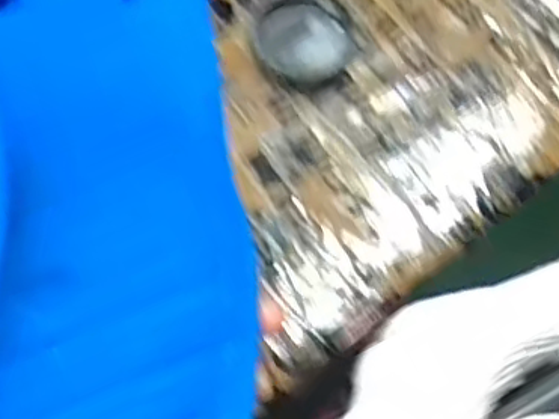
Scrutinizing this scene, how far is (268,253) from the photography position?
1.527 feet

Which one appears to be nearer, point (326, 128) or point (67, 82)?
point (67, 82)

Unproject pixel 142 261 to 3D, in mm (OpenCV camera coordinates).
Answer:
(-43, 16, 260)

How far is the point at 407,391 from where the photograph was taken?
0.218m

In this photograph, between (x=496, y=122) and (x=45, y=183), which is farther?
(x=496, y=122)

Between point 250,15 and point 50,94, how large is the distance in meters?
0.289

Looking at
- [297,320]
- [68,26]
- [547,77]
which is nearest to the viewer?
[68,26]

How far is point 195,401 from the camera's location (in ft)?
0.918

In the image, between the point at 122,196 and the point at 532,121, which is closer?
the point at 122,196

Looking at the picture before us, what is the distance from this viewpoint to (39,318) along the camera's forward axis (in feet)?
0.792

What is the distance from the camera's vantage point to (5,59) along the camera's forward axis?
0.227 meters

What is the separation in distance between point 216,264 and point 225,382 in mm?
42

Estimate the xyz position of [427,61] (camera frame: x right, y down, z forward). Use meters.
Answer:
(0.089, -0.089, 0.501)

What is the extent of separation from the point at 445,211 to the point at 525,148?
0.201 ft

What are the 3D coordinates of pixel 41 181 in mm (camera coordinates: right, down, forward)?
(-67, -8, 236)

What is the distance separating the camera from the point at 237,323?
28.2cm

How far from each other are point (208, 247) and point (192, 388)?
0.158ft

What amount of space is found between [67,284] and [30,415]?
39mm

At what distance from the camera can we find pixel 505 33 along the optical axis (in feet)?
1.648

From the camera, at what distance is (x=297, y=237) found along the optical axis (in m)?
0.465

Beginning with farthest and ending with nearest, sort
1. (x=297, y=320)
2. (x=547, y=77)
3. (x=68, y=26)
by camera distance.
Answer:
(x=547, y=77) > (x=297, y=320) > (x=68, y=26)

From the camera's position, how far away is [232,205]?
26.8 centimetres
